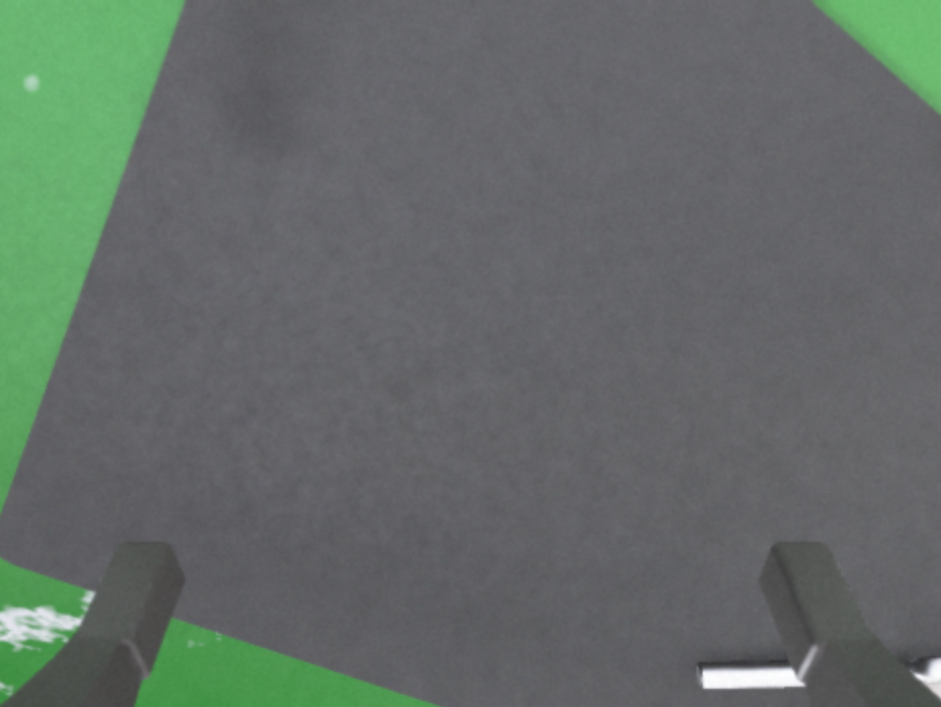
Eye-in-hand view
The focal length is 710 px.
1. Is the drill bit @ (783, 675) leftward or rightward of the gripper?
right
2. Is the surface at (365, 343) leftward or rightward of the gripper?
left
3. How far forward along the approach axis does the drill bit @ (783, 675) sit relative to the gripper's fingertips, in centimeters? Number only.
3.8
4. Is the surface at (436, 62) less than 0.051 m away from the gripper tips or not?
no
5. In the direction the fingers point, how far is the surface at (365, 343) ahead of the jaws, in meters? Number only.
0.042
